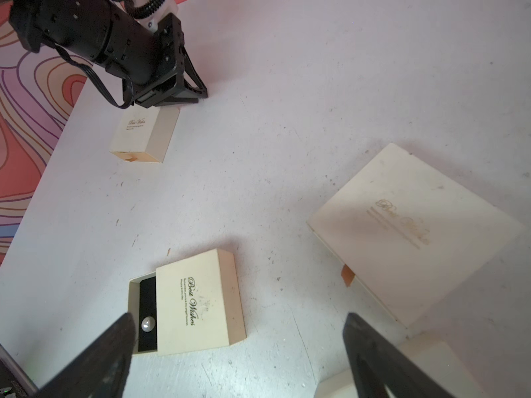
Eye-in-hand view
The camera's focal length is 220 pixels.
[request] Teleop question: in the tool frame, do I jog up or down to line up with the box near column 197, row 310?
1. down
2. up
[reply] 1.
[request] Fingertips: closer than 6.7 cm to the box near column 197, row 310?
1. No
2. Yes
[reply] 1.
